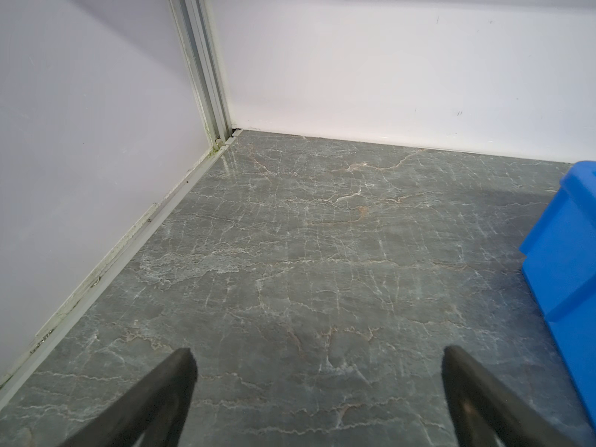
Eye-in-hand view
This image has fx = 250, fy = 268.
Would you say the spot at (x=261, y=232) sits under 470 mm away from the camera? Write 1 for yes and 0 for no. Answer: 1
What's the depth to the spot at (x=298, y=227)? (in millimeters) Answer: 280 mm.
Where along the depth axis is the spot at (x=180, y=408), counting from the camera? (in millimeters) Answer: 91 mm.
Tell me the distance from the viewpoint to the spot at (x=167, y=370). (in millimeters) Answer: 84 mm.
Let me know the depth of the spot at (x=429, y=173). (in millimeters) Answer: 333 mm.
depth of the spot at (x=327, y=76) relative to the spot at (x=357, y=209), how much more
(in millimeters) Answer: 91 mm.
